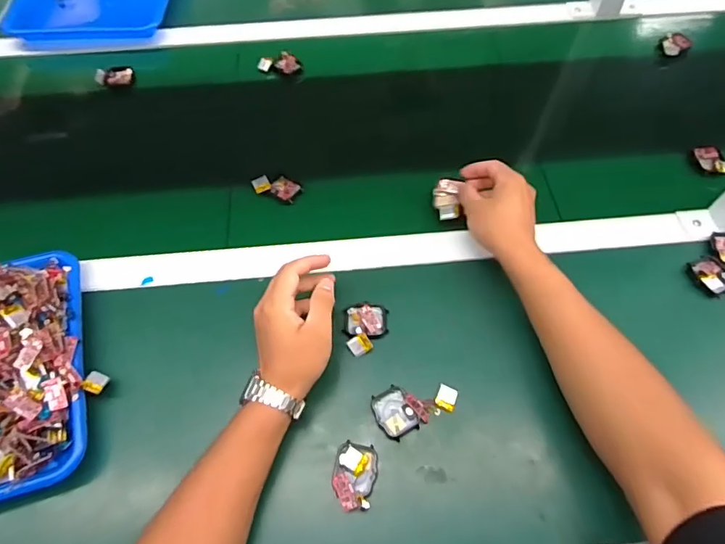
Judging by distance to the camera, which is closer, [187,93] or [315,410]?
[315,410]

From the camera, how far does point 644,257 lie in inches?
20.67

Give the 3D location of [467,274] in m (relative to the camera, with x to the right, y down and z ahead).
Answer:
(0.113, 0.003, 0.509)

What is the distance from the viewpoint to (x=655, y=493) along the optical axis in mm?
351

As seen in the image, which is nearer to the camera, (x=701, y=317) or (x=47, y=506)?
(x=47, y=506)

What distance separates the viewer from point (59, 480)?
1.374 feet

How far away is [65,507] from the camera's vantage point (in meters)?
0.442

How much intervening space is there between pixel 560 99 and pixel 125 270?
32.11 inches

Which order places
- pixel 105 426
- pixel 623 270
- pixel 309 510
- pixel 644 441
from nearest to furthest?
pixel 644 441 < pixel 309 510 < pixel 105 426 < pixel 623 270

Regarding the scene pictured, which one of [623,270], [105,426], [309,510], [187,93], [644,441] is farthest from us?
[187,93]

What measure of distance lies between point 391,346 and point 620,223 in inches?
14.34

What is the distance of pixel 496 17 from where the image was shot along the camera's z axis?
775mm

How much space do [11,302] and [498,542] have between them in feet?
1.754

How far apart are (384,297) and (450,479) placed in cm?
19.0

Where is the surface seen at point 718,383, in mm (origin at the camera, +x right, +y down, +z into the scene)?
(358, 112, 475)

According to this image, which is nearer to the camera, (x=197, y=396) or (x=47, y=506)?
(x=47, y=506)

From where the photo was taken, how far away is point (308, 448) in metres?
0.443

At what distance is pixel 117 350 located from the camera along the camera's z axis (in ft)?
1.609

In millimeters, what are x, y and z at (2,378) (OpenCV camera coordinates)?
(-337, 100, 441)

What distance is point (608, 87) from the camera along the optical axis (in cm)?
81.3

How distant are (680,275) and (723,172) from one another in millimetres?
166

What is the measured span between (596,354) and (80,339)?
1.597ft

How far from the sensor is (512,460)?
0.439 metres
